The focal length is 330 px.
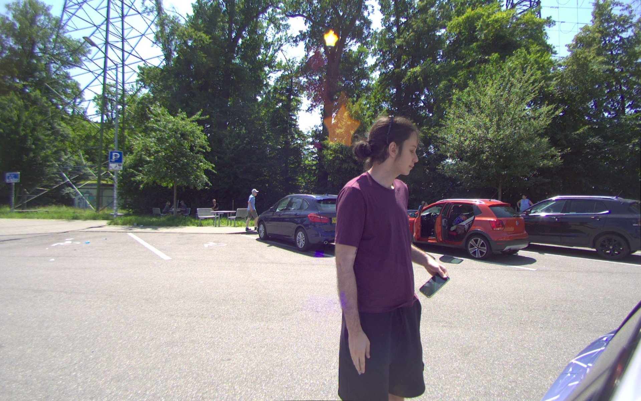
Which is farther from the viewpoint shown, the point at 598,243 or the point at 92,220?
the point at 92,220

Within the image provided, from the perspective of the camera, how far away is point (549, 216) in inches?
375

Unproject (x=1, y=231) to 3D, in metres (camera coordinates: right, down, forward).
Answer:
(-12.79, 1.35, 13.49)

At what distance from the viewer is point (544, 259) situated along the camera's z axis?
8.06m

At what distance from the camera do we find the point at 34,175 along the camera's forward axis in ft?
89.2

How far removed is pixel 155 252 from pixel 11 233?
28.8 feet

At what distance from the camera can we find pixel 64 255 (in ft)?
27.1

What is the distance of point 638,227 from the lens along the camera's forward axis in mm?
8084

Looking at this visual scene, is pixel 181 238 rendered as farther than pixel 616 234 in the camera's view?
Yes

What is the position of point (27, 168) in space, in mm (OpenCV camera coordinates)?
(-23131, -2199, 26568)

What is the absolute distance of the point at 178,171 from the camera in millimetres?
17893

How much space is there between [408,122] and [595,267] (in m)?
8.10

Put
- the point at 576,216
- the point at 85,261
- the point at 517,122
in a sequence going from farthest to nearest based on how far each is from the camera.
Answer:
the point at 517,122, the point at 576,216, the point at 85,261

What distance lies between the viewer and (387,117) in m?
1.55

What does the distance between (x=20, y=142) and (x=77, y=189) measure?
41.4 ft

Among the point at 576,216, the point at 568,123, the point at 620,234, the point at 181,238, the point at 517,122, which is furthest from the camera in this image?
the point at 568,123

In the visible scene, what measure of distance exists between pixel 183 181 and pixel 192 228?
3554 mm

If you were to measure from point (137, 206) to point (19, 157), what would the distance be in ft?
30.1

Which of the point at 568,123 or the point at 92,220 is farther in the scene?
the point at 568,123

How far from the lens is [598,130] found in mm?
20566

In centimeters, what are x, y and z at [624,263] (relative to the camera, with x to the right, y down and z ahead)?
(706, 148, 760)

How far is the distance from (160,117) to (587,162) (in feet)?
87.9

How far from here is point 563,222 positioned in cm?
923
